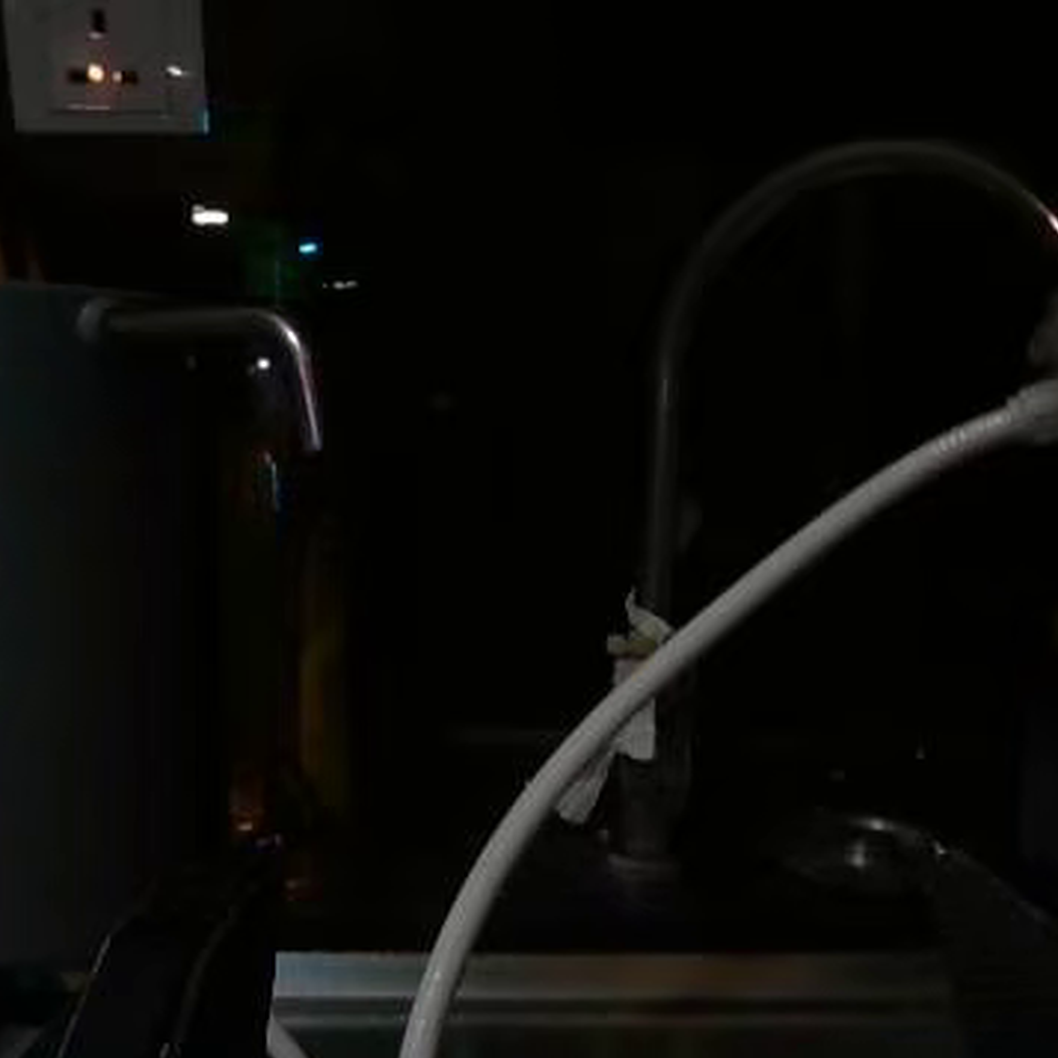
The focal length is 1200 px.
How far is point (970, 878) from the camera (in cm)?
9.9
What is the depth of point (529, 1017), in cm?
47.8
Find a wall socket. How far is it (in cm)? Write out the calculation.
Pixel: (108, 66)
Edge pixels: (10, 68), (200, 68)
Size in pixels = 200 - 10 = 190 px
Actual size ≈ 7.9 cm
Depth = focal length · actual size / size in pixels = 1200 · 7.9 / 190 = 49.9 cm
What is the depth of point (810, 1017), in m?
0.48
